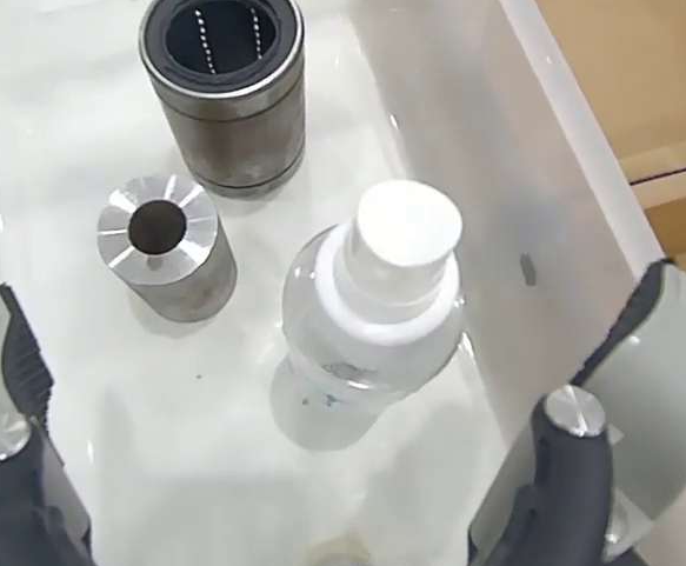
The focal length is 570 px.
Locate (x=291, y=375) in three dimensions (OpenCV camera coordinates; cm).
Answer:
(-1.9, 3.4, 20.6)

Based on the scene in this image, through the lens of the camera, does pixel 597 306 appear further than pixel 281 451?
No

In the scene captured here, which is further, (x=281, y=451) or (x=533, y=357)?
(x=281, y=451)

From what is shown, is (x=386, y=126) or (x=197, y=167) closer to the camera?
(x=197, y=167)

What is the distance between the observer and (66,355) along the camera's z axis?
205 mm

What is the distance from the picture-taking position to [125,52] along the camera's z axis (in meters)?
0.235

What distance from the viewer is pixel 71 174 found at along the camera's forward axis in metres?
0.224

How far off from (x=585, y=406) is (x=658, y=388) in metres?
0.012

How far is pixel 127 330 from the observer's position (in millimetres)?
209

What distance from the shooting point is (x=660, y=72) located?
0.246 meters

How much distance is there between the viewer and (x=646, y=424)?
8.7 cm

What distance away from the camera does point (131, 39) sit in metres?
0.230

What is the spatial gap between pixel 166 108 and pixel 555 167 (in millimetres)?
116

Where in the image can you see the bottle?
[391, 293]

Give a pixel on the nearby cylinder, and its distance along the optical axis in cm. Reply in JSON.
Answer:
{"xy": [164, 247], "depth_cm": 16.7}

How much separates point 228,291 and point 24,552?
141 millimetres

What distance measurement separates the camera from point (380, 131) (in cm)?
23.5

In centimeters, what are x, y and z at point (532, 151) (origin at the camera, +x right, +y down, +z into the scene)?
(4.9, -3.4, 14.4)

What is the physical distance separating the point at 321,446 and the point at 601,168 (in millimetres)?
130
